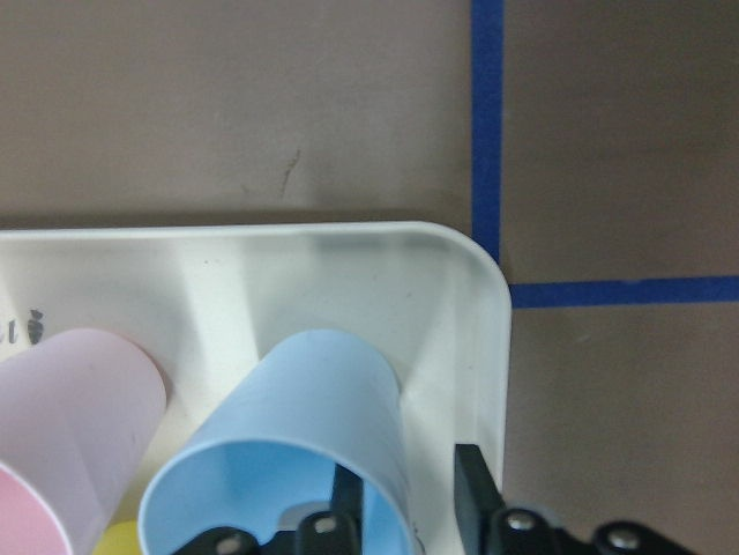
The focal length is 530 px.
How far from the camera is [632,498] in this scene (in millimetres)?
232

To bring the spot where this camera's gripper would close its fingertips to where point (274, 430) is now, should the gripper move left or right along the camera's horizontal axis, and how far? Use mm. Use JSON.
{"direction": "left", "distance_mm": 37}

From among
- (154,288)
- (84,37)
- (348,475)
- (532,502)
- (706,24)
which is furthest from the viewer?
(532,502)

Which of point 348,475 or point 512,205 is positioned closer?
point 348,475

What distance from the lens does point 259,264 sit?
0.676ft

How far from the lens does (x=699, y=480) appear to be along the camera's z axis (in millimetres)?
225

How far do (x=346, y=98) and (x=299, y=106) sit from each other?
0.02 meters

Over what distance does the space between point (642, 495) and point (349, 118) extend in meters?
0.20

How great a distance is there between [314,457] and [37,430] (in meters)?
0.09

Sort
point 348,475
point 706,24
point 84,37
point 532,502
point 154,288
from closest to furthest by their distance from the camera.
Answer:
1. point 348,475
2. point 706,24
3. point 84,37
4. point 154,288
5. point 532,502

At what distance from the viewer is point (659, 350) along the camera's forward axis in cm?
20.5

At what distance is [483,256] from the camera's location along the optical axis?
190 millimetres

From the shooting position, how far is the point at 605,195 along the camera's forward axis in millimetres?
187

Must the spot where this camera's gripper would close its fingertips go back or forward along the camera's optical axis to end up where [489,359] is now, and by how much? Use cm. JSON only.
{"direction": "forward", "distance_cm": 4.7}

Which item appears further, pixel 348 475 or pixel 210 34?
pixel 210 34

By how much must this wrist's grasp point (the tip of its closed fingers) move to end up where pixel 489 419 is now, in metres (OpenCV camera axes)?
(0.035, -0.001, 0.056)

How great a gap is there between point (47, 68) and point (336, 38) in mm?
105

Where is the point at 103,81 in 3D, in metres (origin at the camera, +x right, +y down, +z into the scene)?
(-0.096, -0.069, 0.189)

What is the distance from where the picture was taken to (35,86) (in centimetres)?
19.3

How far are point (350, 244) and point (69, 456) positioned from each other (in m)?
0.11

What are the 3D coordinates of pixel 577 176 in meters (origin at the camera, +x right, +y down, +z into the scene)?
(0.071, -0.035, 0.185)

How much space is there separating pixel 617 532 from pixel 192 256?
16.7cm

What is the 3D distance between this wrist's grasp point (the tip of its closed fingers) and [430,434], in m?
0.07

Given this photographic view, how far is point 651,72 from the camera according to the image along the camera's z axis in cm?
17.1

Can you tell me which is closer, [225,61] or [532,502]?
[225,61]

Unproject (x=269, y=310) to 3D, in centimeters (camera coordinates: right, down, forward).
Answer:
(-4.2, 1.3, 21.3)

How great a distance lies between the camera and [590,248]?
0.19 m
